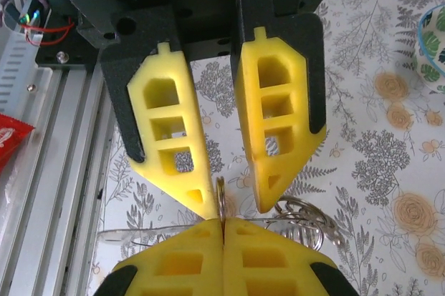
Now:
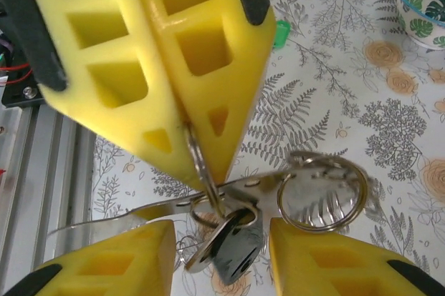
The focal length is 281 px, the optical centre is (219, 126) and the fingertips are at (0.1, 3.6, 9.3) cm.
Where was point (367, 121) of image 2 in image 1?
[360, 147]
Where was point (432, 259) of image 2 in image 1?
[381, 273]
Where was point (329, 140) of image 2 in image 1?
[323, 157]
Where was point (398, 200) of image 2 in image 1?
[367, 221]
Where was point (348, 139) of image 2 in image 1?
[340, 159]
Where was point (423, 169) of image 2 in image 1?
[396, 198]
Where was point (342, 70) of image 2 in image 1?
[350, 94]
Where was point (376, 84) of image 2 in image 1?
[377, 114]
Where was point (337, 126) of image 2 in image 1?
[332, 146]
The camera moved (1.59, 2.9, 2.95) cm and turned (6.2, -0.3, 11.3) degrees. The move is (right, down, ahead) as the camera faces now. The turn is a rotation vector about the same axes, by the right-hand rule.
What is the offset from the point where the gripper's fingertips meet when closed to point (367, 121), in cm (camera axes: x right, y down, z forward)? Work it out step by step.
Match in image 1: (360, 147)
Lens distortion: small
With the camera's turn undone = (360, 147) rotated by (-6.2, 0.3, -11.3) degrees = (367, 149)
Shift in y = 149 - 121 = 28 px
Pixels from centre = 149 - 126 = 23 px
Depth = (focal length × move down - pixels from centre × move ahead) / shift = (281 × 2.9 - 23 × 2.95) / 28 = (814.9 - 67.85) / 28 = 747.05 / 28 = 26.7 cm
Right of the camera ≈ 14.3 cm
Down from the camera ≈ -0.5 cm
Offset = (right, down, depth) - fingertips = (14.3, -0.5, 26.7) - (0.1, 3.6, 9.3) = (14.2, -4.1, 17.4) cm
Between the fingers? no
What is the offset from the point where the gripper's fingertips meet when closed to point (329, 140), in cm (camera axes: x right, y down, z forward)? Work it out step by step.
Match in image 1: (323, 157)
Lens distortion: small
With the camera's turn undone = (323, 157) rotated by (-6.2, 0.3, -11.3) degrees = (333, 166)
Shift in y = 166 - 140 = 26 px
Pixels from centre = 166 - 126 = 40 px
Depth = (focal length × move down - pixels from centre × move ahead) / shift = (281 × 2.9 - 40 × 2.95) / 26 = (814.9 - 118) / 26 = 696.9 / 26 = 26.8 cm
Right of the camera = (x - centre x) × depth / focal length = (329 - 219) × 26.8 / 281 = 10.5 cm
Down from the camera = (y - centre y) × depth / focal length = (140 - 126) × 26.8 / 281 = 1.3 cm
Offset = (right, down, depth) - fingertips = (10.5, 1.3, 26.8) - (0.1, 3.6, 9.3) = (10.4, -2.3, 17.5) cm
Between the fingers? no
